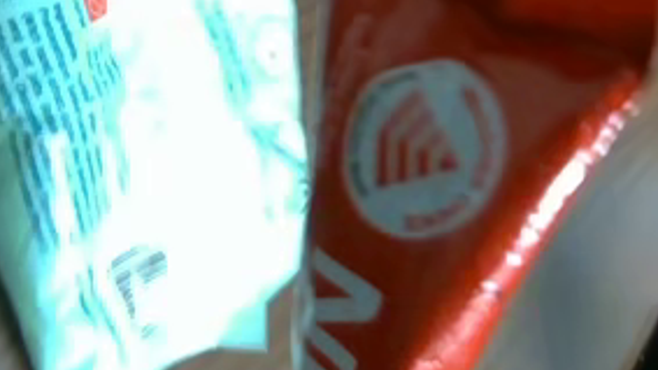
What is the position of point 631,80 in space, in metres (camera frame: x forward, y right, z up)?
(0.061, 0.024, 0.008)

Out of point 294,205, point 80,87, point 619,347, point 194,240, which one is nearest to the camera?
point 80,87

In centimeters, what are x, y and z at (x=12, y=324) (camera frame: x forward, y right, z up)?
(14.5, -6.1, -2.7)

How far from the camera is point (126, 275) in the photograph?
0.145m

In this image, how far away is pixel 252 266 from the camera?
0.563 ft

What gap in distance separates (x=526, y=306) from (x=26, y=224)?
0.255m

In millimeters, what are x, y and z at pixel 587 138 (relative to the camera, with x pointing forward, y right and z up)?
(60, 21, 4)

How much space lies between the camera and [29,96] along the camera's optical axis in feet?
0.396

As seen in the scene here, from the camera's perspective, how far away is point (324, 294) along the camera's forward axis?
6.6cm

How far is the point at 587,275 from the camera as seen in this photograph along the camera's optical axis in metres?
0.392

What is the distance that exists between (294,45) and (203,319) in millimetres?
63

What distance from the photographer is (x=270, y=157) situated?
16.6cm

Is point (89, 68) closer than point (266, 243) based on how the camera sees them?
Yes

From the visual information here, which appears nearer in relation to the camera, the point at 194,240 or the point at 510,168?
the point at 510,168

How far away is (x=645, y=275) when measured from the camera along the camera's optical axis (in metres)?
0.476

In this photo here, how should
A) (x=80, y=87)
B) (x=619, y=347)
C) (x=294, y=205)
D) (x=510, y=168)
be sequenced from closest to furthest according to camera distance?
(x=510, y=168) < (x=80, y=87) < (x=294, y=205) < (x=619, y=347)

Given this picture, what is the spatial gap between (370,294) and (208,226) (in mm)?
98

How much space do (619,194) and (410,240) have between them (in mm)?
389

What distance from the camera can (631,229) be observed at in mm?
445

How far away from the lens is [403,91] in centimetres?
6.4
